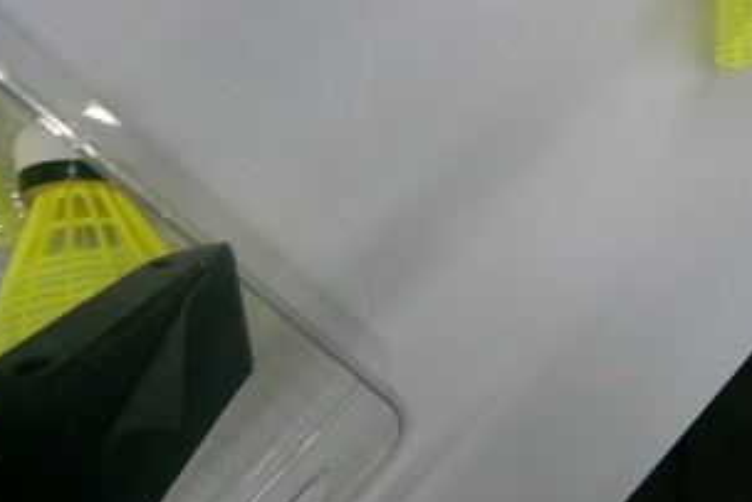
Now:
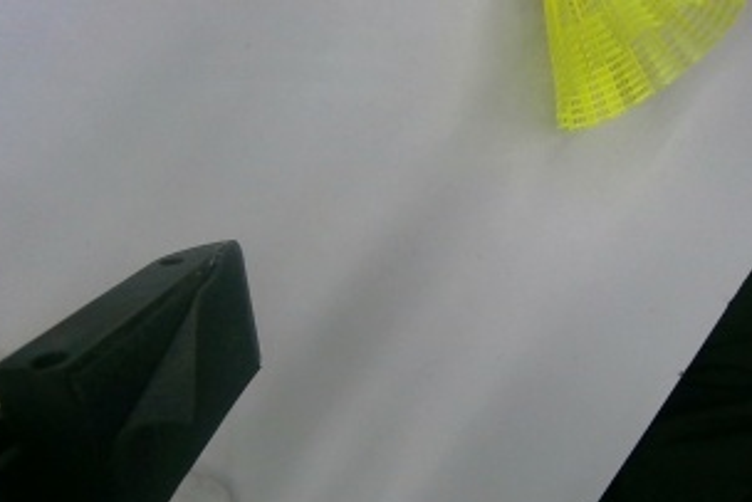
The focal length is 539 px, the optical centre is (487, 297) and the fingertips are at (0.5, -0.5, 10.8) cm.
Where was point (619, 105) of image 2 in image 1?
out of view
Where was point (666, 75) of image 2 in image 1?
out of view
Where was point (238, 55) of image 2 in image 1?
out of view
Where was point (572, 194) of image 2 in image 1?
[712, 128]
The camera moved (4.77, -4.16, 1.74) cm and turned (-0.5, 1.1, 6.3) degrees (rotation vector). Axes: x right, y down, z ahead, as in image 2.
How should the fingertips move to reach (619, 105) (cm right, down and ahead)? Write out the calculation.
Same point in image 1: out of view, so can't triangulate
Depth ≈ 20.4 cm
Right of the camera = (x - centre x) · depth / focal length = (619 - 487) · 20.4 / 539 = 5.0 cm
Down from the camera = (y - centre y) · depth / focal length = (105 - 297) · 20.4 / 539 = -7.3 cm
Offset = (right, down, depth) - fingertips = (5.0, -7.3, 20.4) - (0.5, -0.5, 10.8) = (4.5, -6.8, 9.6) cm
Is that point where the fingertips would close? no
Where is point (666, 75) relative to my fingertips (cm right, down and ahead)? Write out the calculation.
Same point in image 1: out of view, so can't triangulate
Depth ≈ 19.9 cm
Right of the camera = (x - centre x) · depth / focal length = (666 - 487) · 19.9 / 539 = 6.6 cm
Down from the camera = (y - centre y) · depth / focal length = (75 - 297) · 19.9 / 539 = -8.2 cm
Offset = (right, down, depth) - fingertips = (6.6, -8.2, 19.9) - (0.5, -0.5, 10.8) = (6.1, -7.7, 9.1) cm
Is that point where the fingertips would close? no
